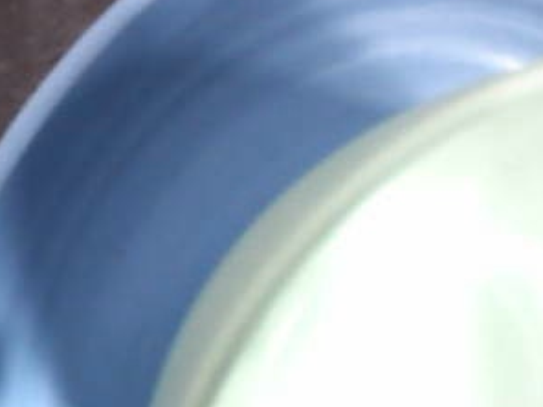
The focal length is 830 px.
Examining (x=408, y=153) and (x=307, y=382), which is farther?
(x=307, y=382)

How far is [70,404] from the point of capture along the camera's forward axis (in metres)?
0.140

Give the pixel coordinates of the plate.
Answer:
[136, 175]

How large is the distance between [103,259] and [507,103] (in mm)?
72

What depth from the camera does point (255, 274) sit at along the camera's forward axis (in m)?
0.091

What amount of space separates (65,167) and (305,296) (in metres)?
0.048

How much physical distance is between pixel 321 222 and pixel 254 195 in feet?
0.208

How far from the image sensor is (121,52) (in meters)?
0.128

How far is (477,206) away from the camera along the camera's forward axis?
145mm

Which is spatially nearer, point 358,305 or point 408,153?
point 408,153

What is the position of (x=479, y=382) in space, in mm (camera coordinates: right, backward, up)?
(40, -163, -35)

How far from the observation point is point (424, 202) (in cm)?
14.2

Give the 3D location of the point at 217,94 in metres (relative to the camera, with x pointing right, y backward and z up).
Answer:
(-0.009, -0.146, 0.019)

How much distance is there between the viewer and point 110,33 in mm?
127

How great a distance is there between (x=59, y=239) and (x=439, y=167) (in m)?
0.062

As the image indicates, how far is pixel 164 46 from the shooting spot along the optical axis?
0.442ft

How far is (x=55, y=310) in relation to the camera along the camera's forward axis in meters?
0.133

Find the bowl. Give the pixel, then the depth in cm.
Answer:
(465, 356), 16.2 cm

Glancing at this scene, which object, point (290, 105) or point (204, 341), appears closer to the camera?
point (204, 341)
